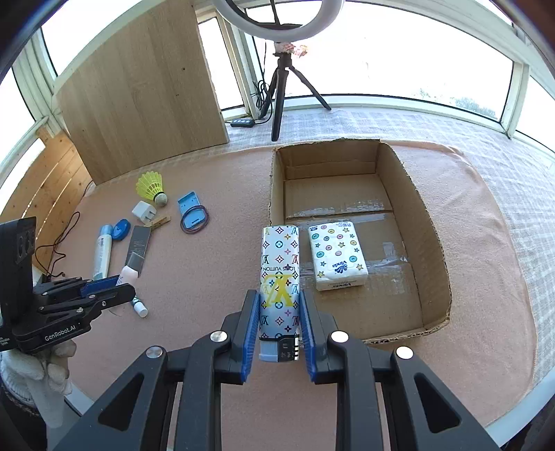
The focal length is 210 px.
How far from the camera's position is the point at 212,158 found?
0.418 meters

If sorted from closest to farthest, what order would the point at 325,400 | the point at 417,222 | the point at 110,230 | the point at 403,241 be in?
the point at 325,400 < the point at 417,222 < the point at 403,241 < the point at 110,230

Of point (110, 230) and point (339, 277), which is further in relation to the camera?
point (110, 230)

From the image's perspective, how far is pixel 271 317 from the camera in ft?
0.362

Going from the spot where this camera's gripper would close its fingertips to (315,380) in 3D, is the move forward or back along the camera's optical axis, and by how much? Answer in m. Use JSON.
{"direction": "back", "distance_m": 0.065}

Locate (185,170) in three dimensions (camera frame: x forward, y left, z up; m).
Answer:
(0.421, 0.205, 0.155)

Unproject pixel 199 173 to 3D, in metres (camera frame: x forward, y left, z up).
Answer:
(0.399, 0.161, 0.135)

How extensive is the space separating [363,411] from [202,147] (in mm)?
536

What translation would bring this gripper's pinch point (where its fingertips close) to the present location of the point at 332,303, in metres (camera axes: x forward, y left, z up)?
(0.090, -0.057, -0.032)

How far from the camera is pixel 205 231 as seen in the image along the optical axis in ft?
1.029

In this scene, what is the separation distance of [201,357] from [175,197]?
37.9cm

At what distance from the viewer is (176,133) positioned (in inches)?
16.70

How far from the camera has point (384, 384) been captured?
6.0 cm

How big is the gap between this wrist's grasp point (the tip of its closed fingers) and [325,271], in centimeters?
9.0

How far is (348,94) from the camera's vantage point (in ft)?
1.516

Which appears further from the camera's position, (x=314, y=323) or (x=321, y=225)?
(x=321, y=225)

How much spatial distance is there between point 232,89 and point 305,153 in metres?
0.370

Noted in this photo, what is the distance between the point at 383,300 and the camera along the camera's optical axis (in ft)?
0.682

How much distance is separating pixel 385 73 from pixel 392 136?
23.2 cm

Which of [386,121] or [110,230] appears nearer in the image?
[110,230]

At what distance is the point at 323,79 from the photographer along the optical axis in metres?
0.439

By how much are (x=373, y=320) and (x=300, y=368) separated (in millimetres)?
92

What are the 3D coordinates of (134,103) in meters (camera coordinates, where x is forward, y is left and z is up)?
(0.352, 0.354, 0.335)

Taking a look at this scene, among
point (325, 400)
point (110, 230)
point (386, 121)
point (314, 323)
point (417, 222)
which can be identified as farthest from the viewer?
point (386, 121)

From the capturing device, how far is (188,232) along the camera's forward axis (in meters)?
0.317

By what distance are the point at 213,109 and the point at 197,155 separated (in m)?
0.115

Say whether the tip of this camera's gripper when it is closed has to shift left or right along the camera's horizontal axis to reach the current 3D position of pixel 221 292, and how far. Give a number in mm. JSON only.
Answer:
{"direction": "left", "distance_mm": 73}
